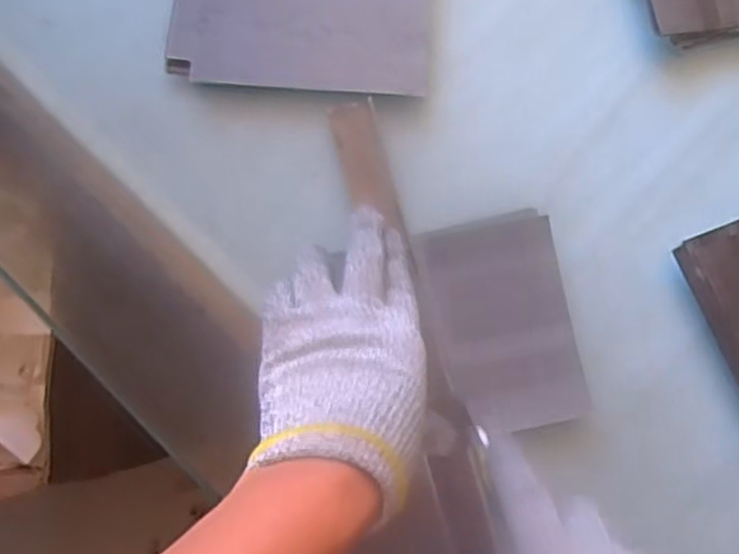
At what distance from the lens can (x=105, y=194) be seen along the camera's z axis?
45.7 centimetres

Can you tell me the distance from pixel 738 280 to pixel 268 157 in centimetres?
29.3

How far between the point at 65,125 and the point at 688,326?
407mm

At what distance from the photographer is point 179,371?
1.426ft

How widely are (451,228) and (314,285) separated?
0.323 ft

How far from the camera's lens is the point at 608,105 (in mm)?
448

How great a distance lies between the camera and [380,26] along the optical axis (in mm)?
459

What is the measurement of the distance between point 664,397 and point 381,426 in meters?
0.195

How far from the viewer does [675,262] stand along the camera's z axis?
0.428 meters

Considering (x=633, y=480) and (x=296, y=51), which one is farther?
(x=296, y=51)

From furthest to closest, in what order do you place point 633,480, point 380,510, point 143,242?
point 143,242, point 633,480, point 380,510

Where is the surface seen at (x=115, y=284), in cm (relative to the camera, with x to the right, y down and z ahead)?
(-15.3, 0.5, 44.4)

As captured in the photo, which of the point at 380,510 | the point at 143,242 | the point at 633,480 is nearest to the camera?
the point at 380,510

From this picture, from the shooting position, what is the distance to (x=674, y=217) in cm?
43.5

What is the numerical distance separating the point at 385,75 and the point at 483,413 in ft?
0.710

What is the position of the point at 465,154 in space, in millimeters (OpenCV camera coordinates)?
(60, -76, 447)

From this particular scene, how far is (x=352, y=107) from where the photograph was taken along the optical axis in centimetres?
45.4

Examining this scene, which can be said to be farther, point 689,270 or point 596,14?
point 596,14

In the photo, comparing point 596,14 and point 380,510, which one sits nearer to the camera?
point 380,510

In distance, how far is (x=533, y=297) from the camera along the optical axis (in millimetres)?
423

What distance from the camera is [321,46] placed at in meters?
0.459

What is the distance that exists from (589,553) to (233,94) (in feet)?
1.085

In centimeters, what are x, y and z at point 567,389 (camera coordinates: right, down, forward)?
(11.4, 6.4, 41.0)
